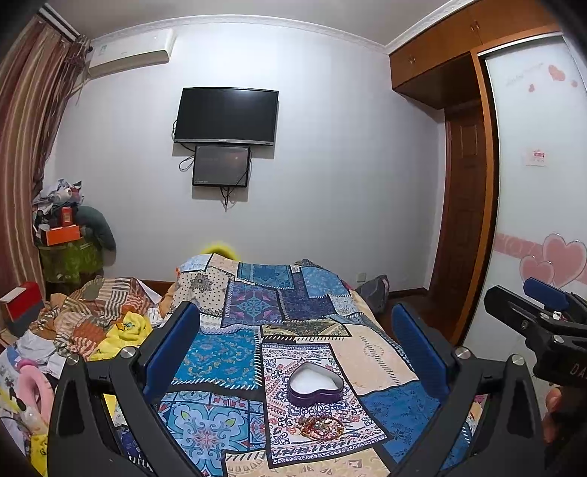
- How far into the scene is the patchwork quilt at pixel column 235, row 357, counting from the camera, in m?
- 0.457 metres
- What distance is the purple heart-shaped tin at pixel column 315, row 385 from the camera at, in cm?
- 35.4 centimetres
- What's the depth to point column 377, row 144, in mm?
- 1779 millimetres
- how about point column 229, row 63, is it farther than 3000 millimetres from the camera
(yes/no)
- no
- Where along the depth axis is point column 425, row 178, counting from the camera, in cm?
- 195.7 centimetres
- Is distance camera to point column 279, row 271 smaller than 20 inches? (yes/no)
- no
